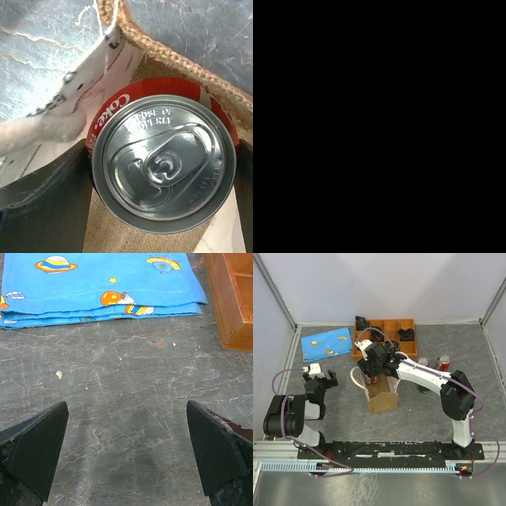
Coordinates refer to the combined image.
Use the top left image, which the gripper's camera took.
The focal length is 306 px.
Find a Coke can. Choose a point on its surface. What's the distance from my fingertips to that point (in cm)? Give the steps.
Where the fingertips would meet: pixel (163, 149), depth ≈ 14.9 cm
Coke can: pixel (152, 137), depth ≈ 11.5 cm
Forward = object depth − fingertip depth = 11.5 − 14.9 = -3.4 cm
Right of the fingertips ≈ -0.4 cm
Down from the fingertips ≈ -0.9 cm
Total distance = √(forward² + right² + down²) = √((-3.4)² + (-0.4)² + (-0.9)²) = 3.5 cm
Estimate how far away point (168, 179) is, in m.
0.115
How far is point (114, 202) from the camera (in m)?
0.118
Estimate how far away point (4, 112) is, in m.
0.253
